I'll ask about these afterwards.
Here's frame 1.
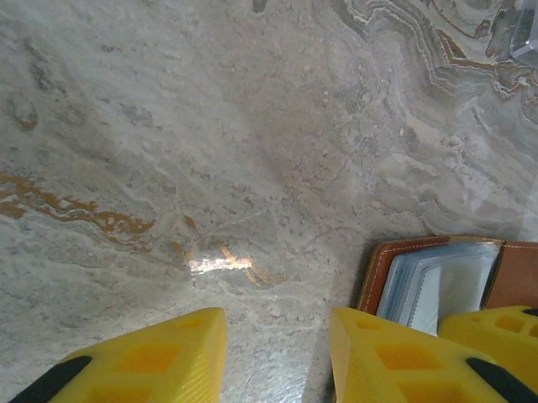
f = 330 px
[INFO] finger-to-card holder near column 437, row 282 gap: 95 mm
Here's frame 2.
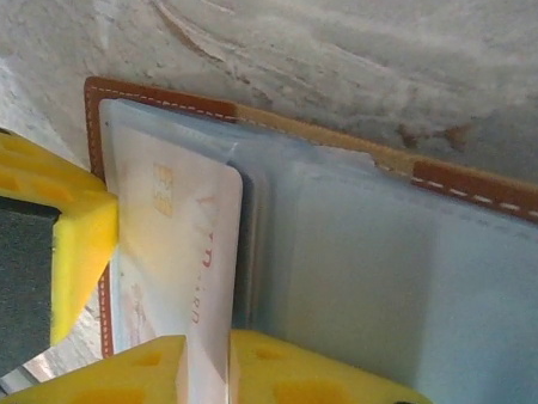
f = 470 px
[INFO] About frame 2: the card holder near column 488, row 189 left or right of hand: right
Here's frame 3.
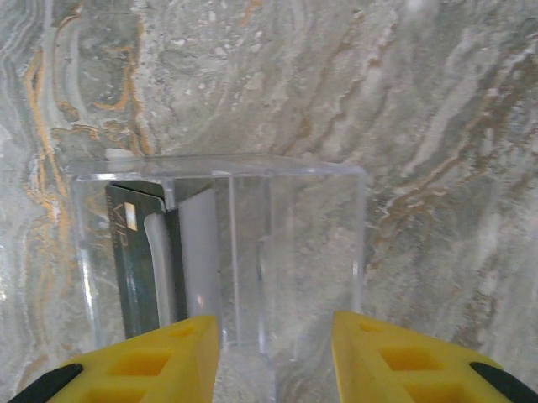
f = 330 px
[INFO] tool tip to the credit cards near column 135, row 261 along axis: 45 mm
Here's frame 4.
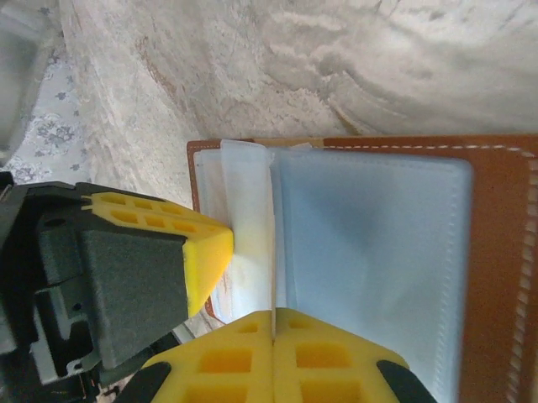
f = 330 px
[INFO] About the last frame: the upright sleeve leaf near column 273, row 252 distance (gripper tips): 37 mm
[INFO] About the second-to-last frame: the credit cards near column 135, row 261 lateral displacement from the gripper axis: left 57 mm
